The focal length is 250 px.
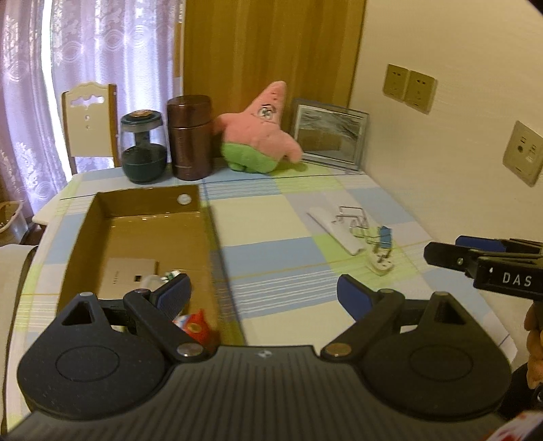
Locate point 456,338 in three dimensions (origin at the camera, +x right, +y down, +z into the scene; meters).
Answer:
(0.057, 0.037, 0.053)

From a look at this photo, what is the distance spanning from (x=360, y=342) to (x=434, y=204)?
56.3 cm

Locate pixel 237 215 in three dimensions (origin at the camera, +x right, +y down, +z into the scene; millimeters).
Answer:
(-54, 0, 511)

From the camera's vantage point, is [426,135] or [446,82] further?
[426,135]

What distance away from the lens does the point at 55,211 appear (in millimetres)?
447

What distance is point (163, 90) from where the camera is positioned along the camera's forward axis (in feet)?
4.096

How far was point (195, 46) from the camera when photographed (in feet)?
1.628

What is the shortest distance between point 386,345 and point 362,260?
1.337 feet

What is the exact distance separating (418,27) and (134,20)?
4.411 ft

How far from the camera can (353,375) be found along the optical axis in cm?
4.9

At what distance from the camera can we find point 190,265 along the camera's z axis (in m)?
0.393

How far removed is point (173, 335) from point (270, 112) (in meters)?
0.612

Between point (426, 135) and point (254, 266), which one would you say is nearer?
point (254, 266)

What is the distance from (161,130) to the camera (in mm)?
546

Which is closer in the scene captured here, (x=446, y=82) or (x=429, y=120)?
(x=446, y=82)

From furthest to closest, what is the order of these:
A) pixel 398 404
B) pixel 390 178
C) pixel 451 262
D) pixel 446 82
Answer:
1. pixel 390 178
2. pixel 446 82
3. pixel 451 262
4. pixel 398 404

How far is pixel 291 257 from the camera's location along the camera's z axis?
0.431 metres

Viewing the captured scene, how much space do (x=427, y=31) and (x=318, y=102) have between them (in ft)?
1.224

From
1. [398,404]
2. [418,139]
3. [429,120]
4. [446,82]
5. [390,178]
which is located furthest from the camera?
[390,178]

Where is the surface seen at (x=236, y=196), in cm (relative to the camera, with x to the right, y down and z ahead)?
(-6.3, -4.3, 55.9)

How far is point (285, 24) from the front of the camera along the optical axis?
51.9cm

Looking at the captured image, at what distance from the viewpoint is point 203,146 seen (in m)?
0.573

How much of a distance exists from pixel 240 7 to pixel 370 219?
1.961ft
